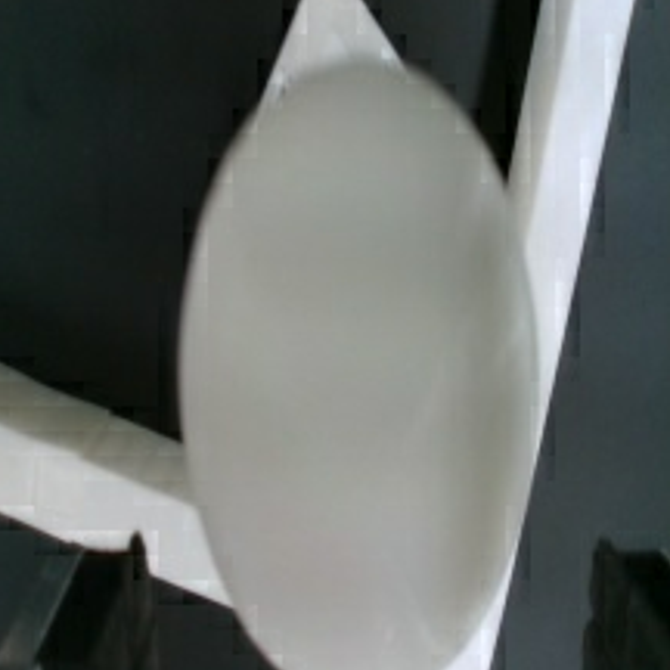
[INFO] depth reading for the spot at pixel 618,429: 221 mm
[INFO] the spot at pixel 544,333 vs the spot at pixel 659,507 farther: the spot at pixel 659,507
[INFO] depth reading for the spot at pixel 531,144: 184 mm
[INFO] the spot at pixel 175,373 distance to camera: 215 mm
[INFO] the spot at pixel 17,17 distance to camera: 194 mm
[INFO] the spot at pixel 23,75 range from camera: 198 mm
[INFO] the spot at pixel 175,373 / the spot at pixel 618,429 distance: 198 mm
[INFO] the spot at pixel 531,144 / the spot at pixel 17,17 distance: 203 mm
